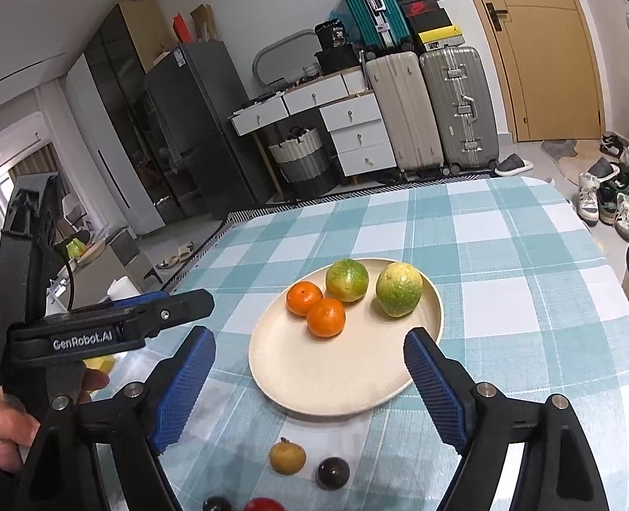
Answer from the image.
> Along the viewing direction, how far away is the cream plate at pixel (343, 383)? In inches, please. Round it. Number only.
10
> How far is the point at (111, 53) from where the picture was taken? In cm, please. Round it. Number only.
169
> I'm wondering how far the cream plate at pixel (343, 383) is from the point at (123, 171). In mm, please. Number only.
3354
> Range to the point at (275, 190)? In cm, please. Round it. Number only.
224
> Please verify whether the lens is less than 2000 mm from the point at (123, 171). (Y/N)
N
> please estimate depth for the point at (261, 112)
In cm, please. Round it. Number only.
169
